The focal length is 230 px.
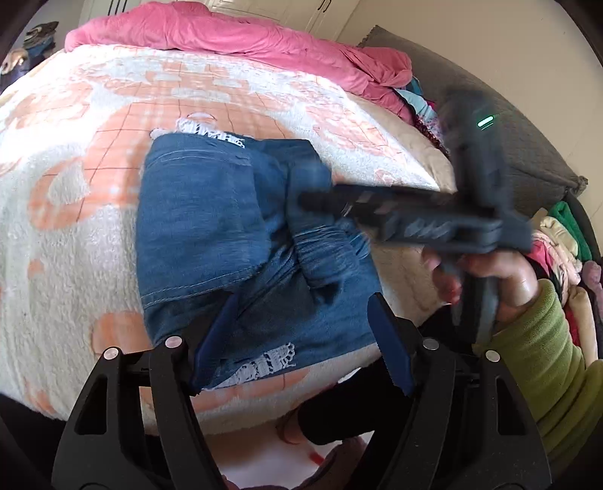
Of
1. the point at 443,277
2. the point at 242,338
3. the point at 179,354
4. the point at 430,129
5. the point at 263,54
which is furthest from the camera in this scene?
the point at 430,129

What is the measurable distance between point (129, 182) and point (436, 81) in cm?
185.6

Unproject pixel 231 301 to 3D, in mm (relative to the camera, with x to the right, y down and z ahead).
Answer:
(-32, 28, 103)

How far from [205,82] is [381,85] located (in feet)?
3.072

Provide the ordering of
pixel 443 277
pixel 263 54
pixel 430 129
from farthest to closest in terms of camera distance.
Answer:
pixel 430 129 → pixel 263 54 → pixel 443 277

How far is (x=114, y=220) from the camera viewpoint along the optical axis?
13.9 centimetres

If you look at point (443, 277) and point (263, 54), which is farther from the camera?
point (263, 54)

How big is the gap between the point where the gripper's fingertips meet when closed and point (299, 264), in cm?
2.9

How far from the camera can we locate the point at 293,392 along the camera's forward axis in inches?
5.86

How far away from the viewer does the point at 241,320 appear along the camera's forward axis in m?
0.124

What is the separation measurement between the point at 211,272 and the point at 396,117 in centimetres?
115.3

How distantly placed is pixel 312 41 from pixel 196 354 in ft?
3.795

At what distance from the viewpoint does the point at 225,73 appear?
1.393ft

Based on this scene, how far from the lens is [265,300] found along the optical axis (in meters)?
0.135

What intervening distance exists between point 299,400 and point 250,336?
81mm

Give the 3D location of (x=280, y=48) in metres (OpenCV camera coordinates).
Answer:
(-0.075, -0.716, 0.642)

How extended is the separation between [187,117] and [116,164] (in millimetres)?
132

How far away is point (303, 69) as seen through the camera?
2.259 feet

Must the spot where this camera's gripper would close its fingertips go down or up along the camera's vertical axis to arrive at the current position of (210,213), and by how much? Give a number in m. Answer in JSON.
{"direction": "up", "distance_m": 0.053}

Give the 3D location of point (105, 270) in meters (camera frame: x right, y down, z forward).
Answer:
(-0.136, 0.020, 0.119)

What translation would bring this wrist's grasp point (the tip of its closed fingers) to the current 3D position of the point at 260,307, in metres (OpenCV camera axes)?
(-0.023, 0.004, 0.001)

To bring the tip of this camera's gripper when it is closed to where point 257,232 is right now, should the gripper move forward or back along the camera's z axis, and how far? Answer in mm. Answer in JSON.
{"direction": "forward", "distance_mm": 21}

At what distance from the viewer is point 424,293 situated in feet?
0.839

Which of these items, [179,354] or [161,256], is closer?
[179,354]

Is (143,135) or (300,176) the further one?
(143,135)

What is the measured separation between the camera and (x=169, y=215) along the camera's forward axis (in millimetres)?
134

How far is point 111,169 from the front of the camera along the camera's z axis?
160 mm
